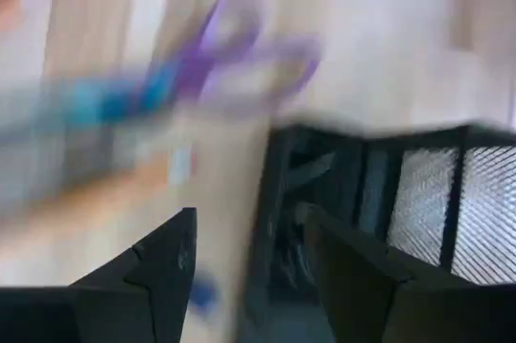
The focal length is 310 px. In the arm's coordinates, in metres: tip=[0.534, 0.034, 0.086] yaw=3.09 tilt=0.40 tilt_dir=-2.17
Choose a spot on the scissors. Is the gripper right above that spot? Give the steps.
Scissors: pixel (180, 80)
Going straight down, the gripper lands at: (213, 198)
Error right in the picture ≈ -0.022 m
Error up in the picture ≈ 0.071 m
Picture right, in the arm's axes = (cos(yaw), sin(yaw)) = (cos(3.09), sin(3.09)) = (-0.999, 0.052)
Picture up, in the arm's axes = (-sin(yaw), cos(yaw)) = (-0.052, -0.999)
Move = error right × picture right + error up × picture up = -0.022 × (-0.999, 0.052) + 0.071 × (-0.052, -0.999) = (0.018, -0.072) m
New position = tip + move = (0.534, 0.034) + (0.018, -0.072) = (0.552, -0.038) m
Length of the move = √(0.018² + (-0.072)²) = 0.074 m
Lined up (within 0.02 m)? 0.074 ≥ 0.02, so no
